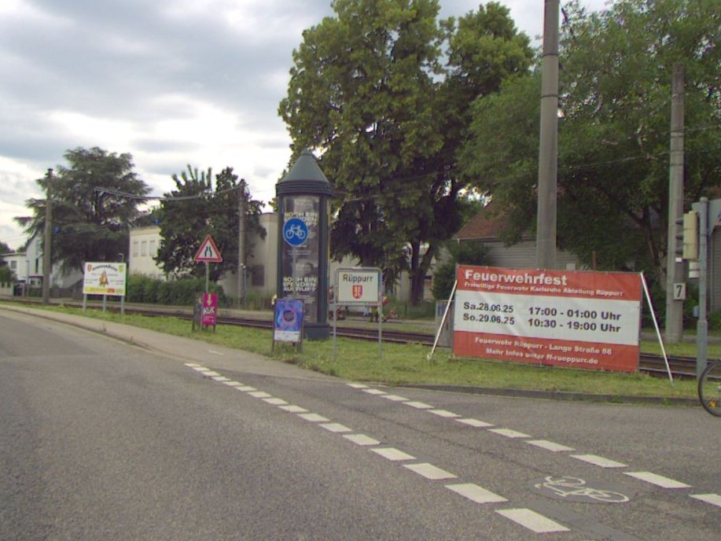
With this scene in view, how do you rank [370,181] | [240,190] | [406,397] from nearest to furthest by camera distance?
[406,397], [370,181], [240,190]

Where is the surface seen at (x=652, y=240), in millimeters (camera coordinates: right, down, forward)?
(13318, -1344, 37659)

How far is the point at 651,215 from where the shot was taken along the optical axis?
3770 cm

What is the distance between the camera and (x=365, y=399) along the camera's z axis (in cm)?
1050

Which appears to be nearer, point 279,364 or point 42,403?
point 42,403

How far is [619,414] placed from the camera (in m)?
9.96

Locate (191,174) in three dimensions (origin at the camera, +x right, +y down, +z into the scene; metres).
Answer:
(-14.62, -7.89, 66.18)

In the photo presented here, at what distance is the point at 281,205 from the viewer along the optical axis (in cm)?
2183

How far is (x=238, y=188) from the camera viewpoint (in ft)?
220

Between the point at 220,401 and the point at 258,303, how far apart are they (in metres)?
48.2

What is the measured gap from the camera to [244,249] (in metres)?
58.1

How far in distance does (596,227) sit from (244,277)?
94.0 ft

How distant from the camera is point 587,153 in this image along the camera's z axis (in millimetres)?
33406

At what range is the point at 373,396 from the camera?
1071 cm

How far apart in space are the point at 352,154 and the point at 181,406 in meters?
41.3

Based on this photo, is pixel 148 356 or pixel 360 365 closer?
pixel 360 365

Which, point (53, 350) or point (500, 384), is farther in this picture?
point (53, 350)

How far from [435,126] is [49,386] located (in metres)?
41.4

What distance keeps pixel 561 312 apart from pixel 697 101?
20303mm

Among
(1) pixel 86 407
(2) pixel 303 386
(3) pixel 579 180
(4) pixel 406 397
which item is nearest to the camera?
(1) pixel 86 407

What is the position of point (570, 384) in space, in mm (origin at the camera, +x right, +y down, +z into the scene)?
(3110, 1641, 12094)

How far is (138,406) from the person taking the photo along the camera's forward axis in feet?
30.0

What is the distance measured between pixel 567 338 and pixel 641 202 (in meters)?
25.1
